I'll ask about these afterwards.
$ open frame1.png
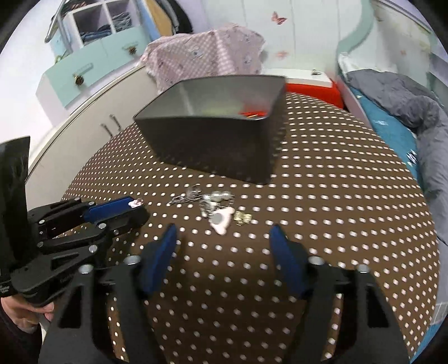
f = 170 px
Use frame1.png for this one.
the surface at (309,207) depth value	13.0 cm
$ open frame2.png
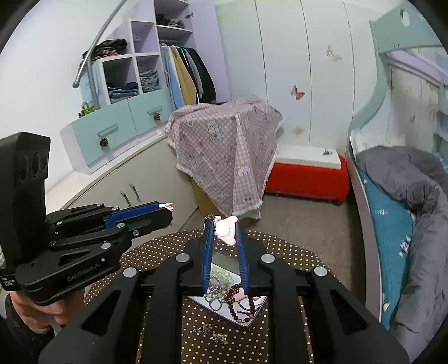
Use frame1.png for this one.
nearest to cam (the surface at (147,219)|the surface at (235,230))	the surface at (235,230)
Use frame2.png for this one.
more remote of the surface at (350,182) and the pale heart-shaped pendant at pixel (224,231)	the surface at (350,182)
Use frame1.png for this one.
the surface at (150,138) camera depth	17.4 cm
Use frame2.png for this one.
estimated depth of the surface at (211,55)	122.2 cm
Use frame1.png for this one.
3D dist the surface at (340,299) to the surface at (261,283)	6.2 cm
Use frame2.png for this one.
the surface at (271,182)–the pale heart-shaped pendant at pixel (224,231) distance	134.6 cm
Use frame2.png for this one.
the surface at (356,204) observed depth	121.7 cm
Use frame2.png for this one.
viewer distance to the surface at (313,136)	136.9 cm
